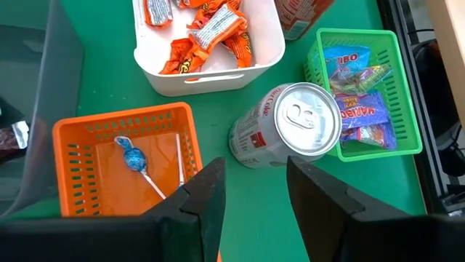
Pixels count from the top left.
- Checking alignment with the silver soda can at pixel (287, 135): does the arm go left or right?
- right
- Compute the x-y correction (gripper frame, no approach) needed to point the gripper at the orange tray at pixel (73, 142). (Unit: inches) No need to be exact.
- 6 inches left and 1 inch down
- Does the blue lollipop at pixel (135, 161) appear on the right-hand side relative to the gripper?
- no
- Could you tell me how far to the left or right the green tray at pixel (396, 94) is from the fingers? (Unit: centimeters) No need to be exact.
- 19 centimeters right
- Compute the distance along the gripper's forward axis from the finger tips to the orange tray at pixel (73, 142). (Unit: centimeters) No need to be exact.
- 9 centimeters
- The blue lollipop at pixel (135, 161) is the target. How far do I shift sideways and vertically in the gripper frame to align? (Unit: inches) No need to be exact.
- 4 inches left and 2 inches down
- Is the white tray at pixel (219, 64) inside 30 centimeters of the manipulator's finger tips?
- yes
